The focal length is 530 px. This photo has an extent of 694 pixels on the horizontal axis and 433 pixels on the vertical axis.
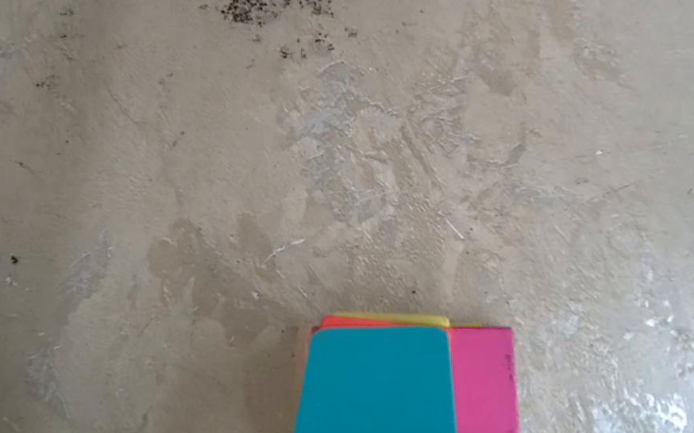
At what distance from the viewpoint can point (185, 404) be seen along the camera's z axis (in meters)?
0.212

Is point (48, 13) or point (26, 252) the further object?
point (48, 13)

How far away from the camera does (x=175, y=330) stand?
0.718ft

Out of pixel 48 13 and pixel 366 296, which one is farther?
pixel 48 13

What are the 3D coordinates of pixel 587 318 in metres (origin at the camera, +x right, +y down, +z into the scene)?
(0.089, 0.035, 0.196)

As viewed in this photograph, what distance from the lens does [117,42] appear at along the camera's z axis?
9.95 inches

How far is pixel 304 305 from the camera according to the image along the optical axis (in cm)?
21.3

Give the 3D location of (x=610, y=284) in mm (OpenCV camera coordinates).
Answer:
(99, 23, 198)

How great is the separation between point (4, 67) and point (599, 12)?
27.5 cm

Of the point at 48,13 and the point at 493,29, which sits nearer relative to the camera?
the point at 493,29

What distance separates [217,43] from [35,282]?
0.406 ft

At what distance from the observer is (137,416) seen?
214 millimetres

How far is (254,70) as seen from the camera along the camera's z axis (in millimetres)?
239

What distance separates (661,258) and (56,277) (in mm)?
241

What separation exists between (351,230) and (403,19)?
92 millimetres

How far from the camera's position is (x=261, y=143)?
0.757 feet

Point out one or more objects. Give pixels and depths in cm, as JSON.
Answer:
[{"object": "scuffed beige table", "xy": [681, 124], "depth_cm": 20.6}, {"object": "tower", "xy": [484, 382], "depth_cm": 15.5}]

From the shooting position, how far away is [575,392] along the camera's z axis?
192 mm
